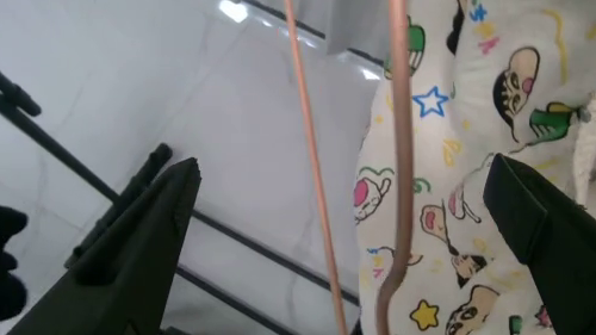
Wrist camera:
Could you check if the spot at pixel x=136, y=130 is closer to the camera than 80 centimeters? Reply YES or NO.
NO
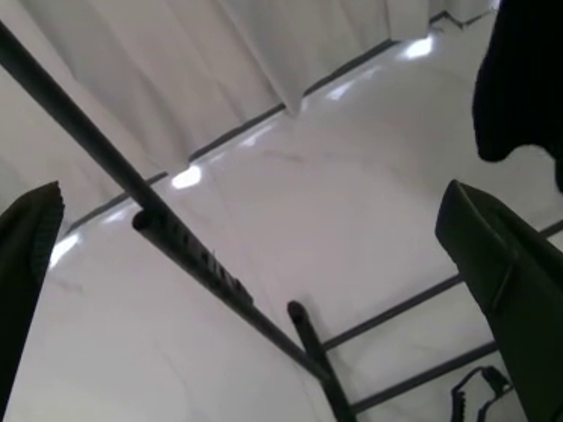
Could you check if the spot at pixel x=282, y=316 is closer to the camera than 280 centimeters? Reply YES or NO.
YES
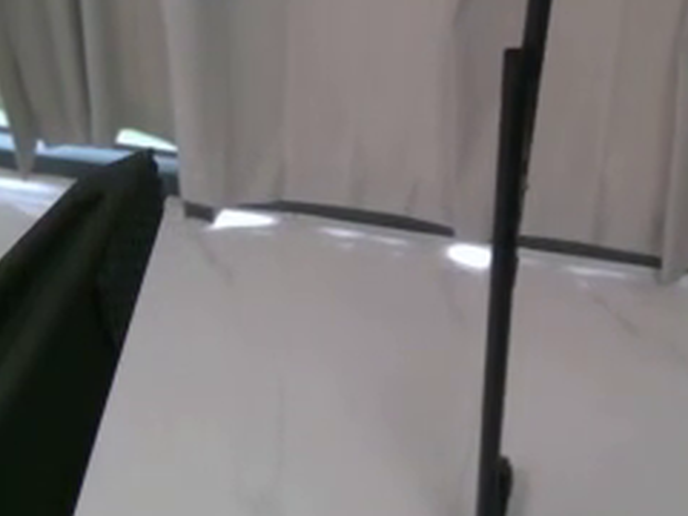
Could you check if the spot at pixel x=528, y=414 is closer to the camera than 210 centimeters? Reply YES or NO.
YES
